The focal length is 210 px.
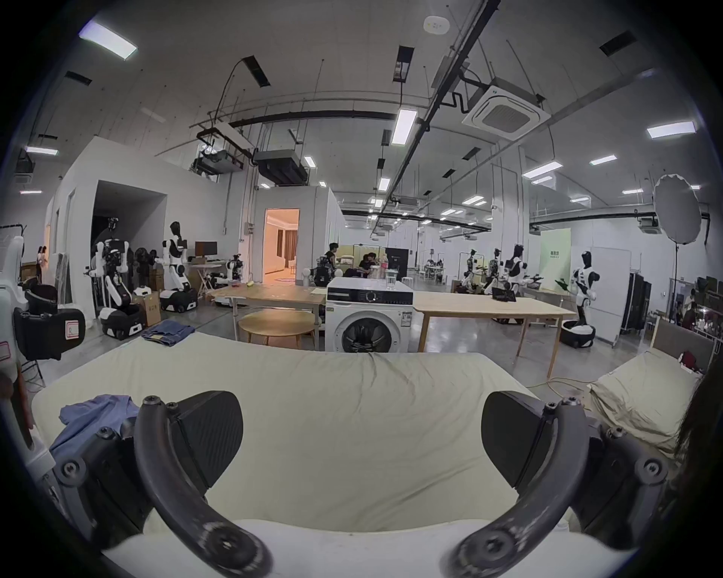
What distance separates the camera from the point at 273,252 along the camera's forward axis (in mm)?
6774

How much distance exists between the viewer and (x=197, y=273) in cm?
379.2

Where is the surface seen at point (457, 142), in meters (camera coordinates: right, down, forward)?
(3.171, -4.865, 5.535)

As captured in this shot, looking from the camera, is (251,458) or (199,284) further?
(199,284)

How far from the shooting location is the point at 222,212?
16.866 feet

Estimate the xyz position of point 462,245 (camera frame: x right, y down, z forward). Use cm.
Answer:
(374.8, -159.5, 724.6)

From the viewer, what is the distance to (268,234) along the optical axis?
664.0 centimetres

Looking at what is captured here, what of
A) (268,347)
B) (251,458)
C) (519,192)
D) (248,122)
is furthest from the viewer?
(519,192)

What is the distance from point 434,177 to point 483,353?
8.336 m

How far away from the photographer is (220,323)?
2.642 meters

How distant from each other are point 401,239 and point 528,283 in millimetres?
5064

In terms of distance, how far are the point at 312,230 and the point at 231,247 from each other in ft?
8.057

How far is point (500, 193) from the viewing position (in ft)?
17.290

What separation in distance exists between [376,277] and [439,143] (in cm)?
676.5

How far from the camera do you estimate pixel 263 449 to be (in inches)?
15.91

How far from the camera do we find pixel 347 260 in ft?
23.261

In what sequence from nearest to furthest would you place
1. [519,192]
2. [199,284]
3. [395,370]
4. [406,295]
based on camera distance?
[395,370] → [406,295] → [199,284] → [519,192]

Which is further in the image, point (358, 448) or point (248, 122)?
point (248, 122)

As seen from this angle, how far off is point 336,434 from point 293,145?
859.6 cm

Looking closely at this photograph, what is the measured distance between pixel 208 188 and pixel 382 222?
19.521 feet

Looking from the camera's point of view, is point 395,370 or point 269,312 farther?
point 269,312

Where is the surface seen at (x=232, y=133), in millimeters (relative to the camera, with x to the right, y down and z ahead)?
(-2461, -2984, 2892)

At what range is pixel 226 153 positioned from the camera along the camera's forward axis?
152.80 inches
